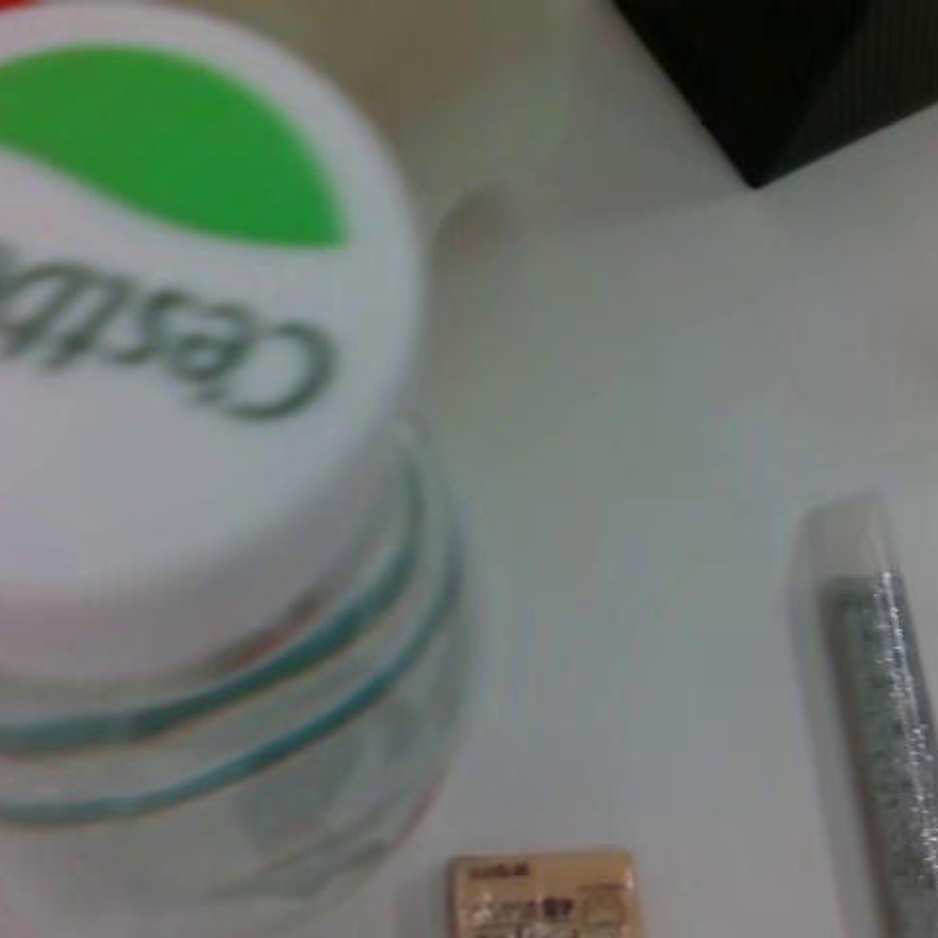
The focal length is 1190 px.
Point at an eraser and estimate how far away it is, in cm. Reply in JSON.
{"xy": [540, 901], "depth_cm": 20.4}
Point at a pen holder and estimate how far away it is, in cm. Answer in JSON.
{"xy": [823, 59], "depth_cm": 23.9}
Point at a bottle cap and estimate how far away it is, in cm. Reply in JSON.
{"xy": [83, 294], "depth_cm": 5.5}
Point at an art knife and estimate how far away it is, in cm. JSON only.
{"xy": [892, 743], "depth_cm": 22.6}
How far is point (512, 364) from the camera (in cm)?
25.4
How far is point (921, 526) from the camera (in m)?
0.25
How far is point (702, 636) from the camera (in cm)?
23.7
